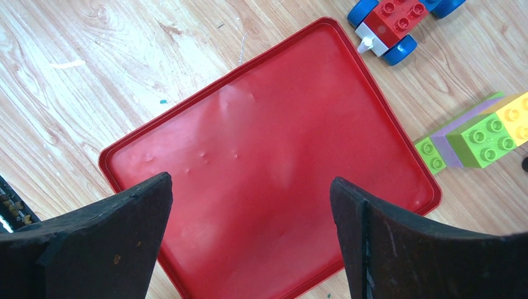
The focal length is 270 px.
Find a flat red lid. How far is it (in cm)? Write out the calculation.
Pixel: (274, 187)
Edges: (212, 83), (330, 276)
Apparent size = sqrt((330 - 212)**2 + (276 - 83)**2) = 226 px
True size ~ 20.4 cm
Depth = focal length * true size / apparent size = 270 * 20.4 / 226 = 24.4 cm
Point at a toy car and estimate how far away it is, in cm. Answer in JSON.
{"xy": [398, 22], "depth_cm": 20.0}
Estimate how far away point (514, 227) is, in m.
0.249
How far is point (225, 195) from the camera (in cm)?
24.3
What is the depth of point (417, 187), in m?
0.247
